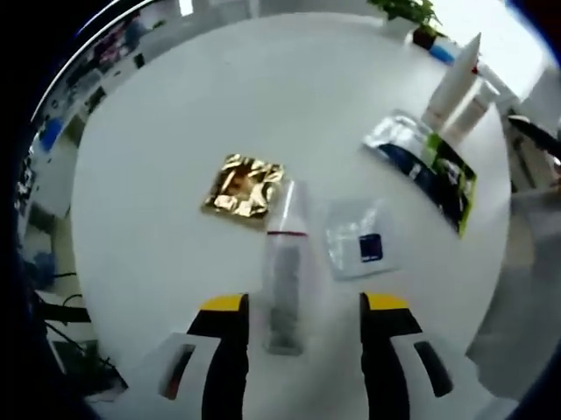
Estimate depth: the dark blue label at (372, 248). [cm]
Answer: It's about 14.6 centimetres away.
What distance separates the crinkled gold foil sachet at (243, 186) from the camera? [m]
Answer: 0.162 metres.
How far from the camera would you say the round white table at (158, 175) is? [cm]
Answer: Depth: 16.6 centimetres.
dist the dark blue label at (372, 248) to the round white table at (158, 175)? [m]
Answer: 0.236 metres or so.
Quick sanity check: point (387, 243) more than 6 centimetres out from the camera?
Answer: Yep
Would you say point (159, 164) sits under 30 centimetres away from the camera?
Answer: Yep
